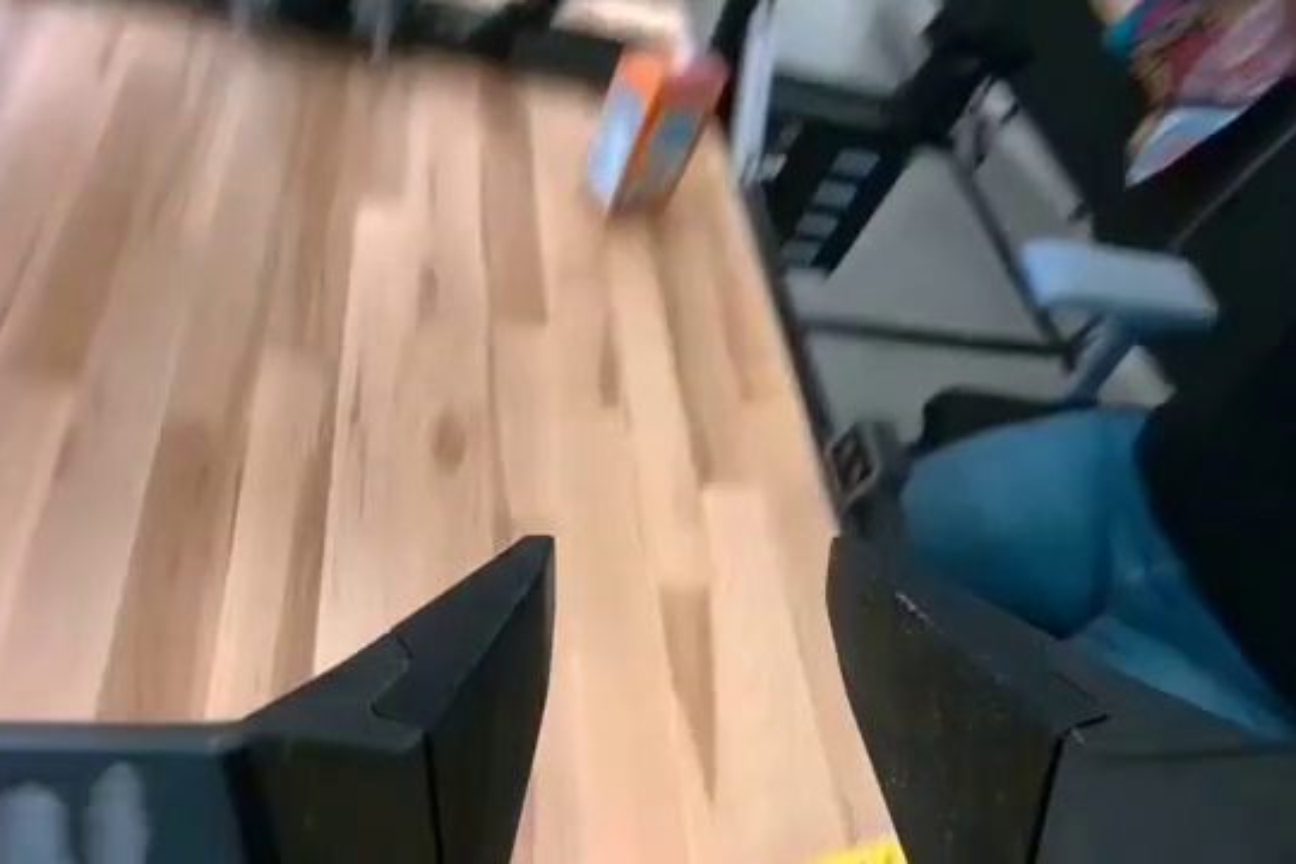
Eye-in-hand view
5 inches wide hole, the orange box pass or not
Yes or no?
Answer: yes
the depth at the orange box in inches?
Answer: 21 inches
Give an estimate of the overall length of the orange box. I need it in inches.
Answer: 5 inches
